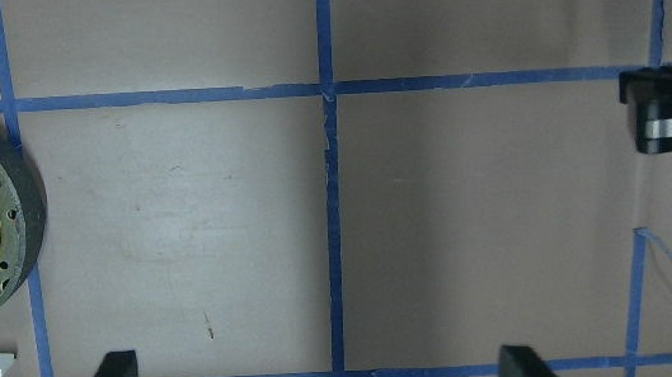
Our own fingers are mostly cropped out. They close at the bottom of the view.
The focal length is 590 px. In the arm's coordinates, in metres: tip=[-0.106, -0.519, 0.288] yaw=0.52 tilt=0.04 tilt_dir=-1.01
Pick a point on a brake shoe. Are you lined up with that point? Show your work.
Brake shoe: pixel (6, 224)
Spot straight below the gripper: (287, 164)
Error right in the image: about -0.212 m
Error up in the image: about -0.039 m
Image right, in the arm's axes = (cos(yaw), sin(yaw)) = (cos(0.52), sin(0.52)) = (0.868, 0.497)
Image up, in the arm's axes = (-sin(yaw), cos(yaw)) = (-0.497, 0.868)
Move = error right * image right + error up * image up = -0.212 * (0.868, 0.497) + (-0.039) * (-0.497, 0.868) = (-0.165, -0.139) m
New position = tip + move = (-0.106, -0.519) + (-0.165, -0.139) = (-0.271, -0.658) m
Length of the move = sqrt((-0.165)^2 + (-0.139)^2) = 0.216 m
Lined up (within 0.02 m)? 0.216 >= 0.02, so no
